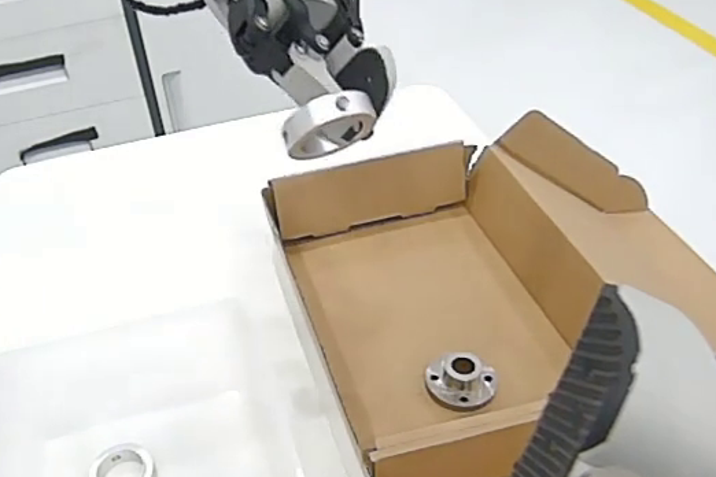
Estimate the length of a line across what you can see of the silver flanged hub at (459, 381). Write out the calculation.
Actual size ≈ 5.6 cm
Endpoints: (425, 381), (495, 381)
Size in the image = 495 − 425 = 70 px
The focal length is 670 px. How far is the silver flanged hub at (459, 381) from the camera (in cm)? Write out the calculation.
Depth = focal length × actual size ÷ size in the image = 670 × 5.6 ÷ 70 = 53.6 cm
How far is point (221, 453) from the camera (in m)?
0.512
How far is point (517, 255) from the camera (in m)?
0.614
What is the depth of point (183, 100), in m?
1.141
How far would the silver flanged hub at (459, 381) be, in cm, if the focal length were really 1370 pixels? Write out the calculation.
Depth = focal length × actual size ÷ size in the image = 1370 × 5.6 ÷ 70 = 109.6 cm
